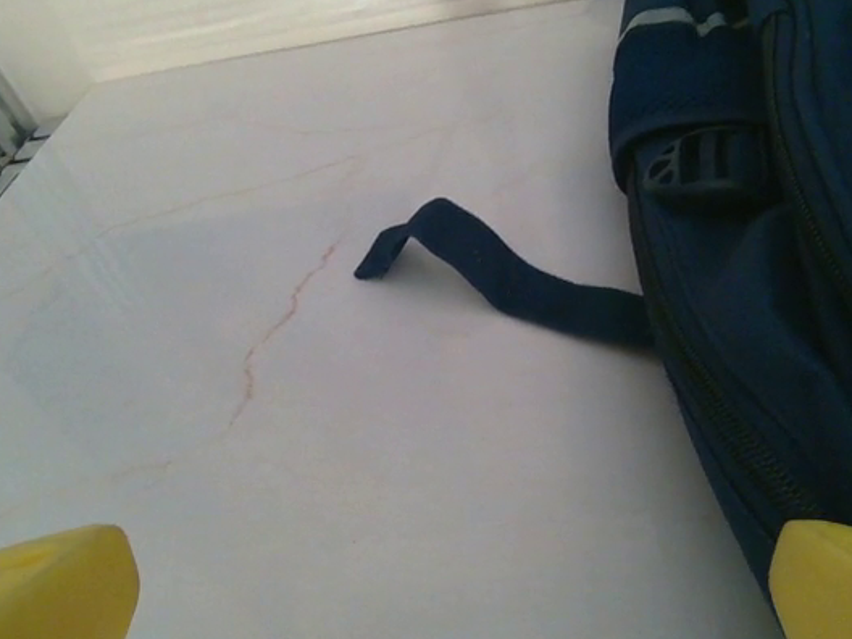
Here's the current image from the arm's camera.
Distance from the claw tips to the curled strap seen at (489, 265) is estimated at 14.6 centimeters.
